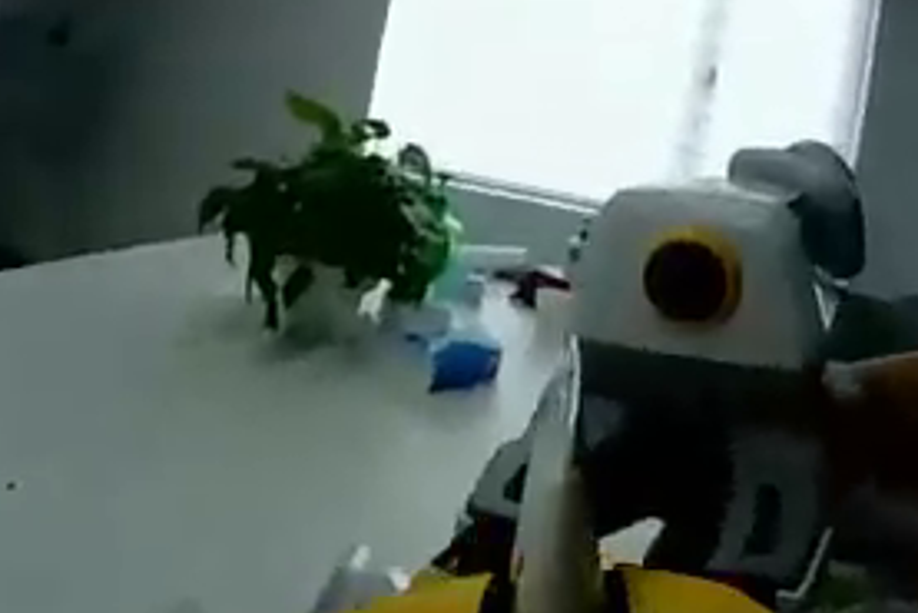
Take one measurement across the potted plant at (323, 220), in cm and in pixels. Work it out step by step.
Real size ~ 35.2 cm
Endpoints: (251, 160), (419, 300)
Apparent size = sqrt((419 - 251)**2 + (300 - 160)**2) = 219 px
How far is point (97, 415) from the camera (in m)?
0.63
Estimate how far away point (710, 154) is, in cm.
249.3
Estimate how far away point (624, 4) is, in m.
2.48
